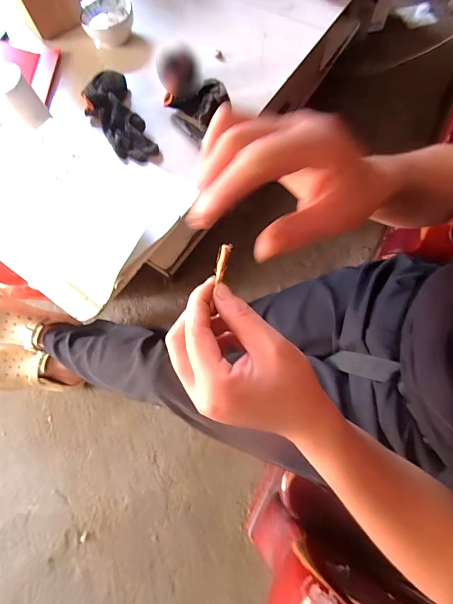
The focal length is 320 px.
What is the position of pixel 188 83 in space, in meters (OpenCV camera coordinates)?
(-0.070, -0.402, 0.535)

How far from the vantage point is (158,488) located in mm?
857

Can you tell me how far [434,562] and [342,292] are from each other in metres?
0.33

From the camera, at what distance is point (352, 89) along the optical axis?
187.2cm

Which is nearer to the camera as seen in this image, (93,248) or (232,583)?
(93,248)

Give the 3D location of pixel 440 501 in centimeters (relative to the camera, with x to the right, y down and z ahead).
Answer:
(17.0, 15.5, 27.9)

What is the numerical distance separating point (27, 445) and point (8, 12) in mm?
1068

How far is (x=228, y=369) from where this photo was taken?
210mm

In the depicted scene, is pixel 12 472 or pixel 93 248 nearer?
pixel 93 248

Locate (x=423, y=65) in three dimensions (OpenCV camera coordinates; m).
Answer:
(1.096, -1.326, 1.630)

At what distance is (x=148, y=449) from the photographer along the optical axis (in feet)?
2.88

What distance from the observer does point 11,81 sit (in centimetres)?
46.8

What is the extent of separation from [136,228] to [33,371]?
0.49m

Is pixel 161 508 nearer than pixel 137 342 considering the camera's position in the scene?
No

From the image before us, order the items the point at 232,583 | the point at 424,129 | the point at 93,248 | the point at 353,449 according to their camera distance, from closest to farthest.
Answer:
the point at 353,449, the point at 93,248, the point at 232,583, the point at 424,129

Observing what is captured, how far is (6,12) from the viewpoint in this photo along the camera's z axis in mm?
657

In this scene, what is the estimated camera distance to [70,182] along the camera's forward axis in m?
0.58

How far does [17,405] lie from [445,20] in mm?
2099

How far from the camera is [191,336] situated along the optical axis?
0.21m

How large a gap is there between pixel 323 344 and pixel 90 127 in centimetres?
59.8

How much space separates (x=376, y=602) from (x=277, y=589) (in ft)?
0.52

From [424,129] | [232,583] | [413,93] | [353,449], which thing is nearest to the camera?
[353,449]

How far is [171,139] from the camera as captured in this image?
0.58m
